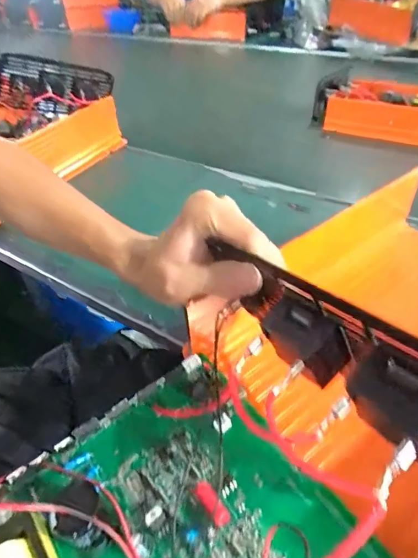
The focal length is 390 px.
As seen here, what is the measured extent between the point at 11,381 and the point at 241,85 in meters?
1.30

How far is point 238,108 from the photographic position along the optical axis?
1.43 metres

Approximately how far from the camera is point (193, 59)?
1.43 metres

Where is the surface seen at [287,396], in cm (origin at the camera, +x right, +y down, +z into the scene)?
(4.3, 6.5, 21.4)

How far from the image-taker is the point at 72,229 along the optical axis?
0.31 m

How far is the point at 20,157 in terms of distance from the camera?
1.133ft

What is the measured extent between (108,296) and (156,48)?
144.0 centimetres

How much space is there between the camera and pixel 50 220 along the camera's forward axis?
1.034 ft

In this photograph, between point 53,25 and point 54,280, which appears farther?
point 53,25

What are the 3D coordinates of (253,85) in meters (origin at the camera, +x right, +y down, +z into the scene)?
(0.155, -0.684, 1.368)

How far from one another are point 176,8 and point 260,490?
5.107 ft

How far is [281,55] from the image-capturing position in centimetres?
124.9

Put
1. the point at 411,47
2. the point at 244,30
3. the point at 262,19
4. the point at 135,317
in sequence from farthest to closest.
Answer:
the point at 262,19 → the point at 244,30 → the point at 411,47 → the point at 135,317

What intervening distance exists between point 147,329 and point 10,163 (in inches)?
7.44

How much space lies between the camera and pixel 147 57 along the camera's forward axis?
60.18 inches

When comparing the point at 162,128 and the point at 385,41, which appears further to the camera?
the point at 162,128

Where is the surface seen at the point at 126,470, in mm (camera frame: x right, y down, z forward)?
(-52, 120, 243)

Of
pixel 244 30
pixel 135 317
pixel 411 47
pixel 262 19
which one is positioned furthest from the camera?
pixel 262 19

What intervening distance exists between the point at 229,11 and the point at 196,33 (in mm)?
196

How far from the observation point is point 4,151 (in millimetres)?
342

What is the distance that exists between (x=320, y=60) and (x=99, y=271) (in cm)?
108.4

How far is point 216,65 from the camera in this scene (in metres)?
1.38

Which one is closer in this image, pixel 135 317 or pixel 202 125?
pixel 135 317
